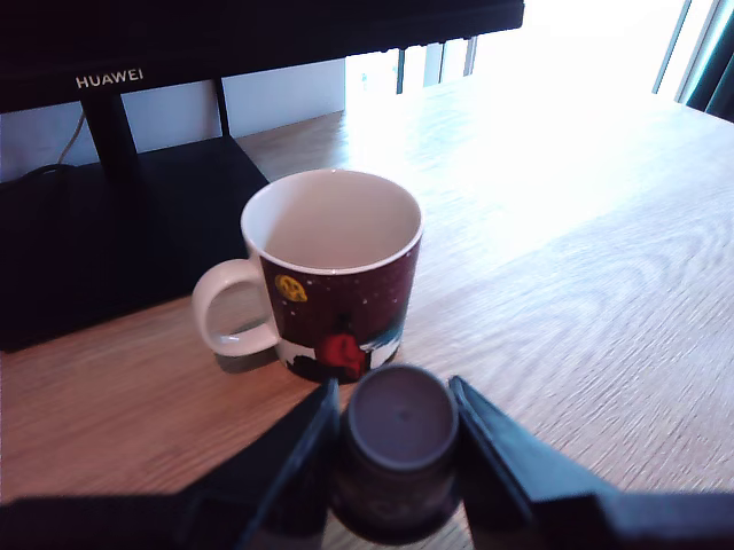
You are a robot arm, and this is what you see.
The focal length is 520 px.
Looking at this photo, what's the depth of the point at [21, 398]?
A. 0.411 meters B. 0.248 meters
B
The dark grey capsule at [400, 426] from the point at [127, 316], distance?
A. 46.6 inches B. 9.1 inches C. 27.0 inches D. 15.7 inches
B
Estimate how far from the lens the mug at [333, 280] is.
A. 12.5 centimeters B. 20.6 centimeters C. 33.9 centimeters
B
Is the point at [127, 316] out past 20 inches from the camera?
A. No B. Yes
A
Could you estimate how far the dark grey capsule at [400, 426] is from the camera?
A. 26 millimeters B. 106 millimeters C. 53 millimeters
B
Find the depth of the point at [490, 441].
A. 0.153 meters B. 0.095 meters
B
